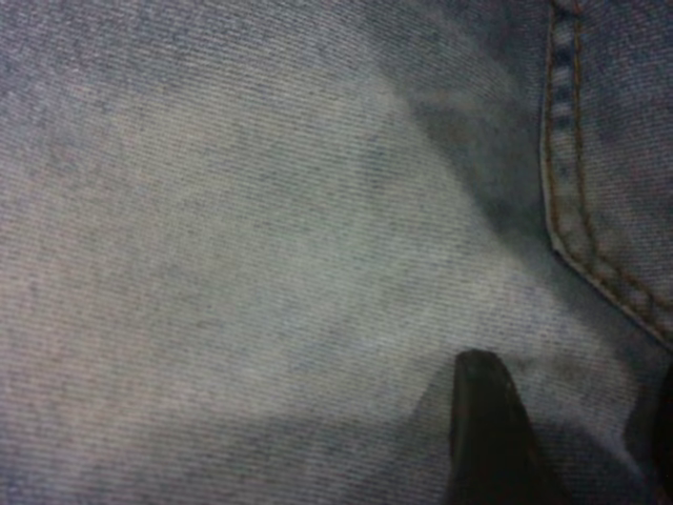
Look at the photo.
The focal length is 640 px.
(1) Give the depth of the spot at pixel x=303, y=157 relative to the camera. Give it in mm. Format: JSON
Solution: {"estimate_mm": 132}
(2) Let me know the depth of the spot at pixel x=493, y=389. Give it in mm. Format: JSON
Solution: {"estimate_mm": 108}
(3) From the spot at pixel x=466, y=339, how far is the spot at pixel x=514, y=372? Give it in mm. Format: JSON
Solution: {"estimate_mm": 11}
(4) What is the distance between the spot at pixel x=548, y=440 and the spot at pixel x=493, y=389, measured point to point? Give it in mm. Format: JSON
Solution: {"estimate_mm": 22}
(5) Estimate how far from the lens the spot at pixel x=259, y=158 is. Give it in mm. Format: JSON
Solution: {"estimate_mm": 131}
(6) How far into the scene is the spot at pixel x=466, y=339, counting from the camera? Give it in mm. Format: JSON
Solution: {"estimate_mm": 127}
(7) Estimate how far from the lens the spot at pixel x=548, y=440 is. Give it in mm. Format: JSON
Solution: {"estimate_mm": 121}
